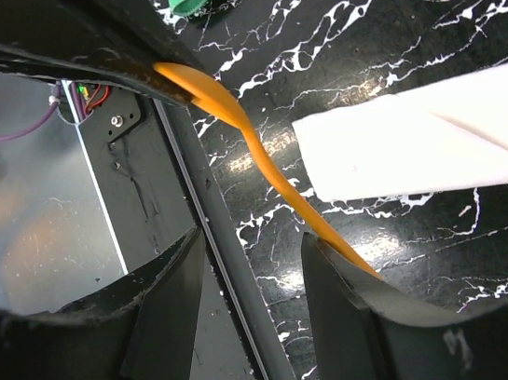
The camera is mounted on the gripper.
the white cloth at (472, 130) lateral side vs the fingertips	Right.
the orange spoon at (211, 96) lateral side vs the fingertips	Left.
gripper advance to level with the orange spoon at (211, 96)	3 centimeters.
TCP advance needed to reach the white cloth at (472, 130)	11 centimeters.
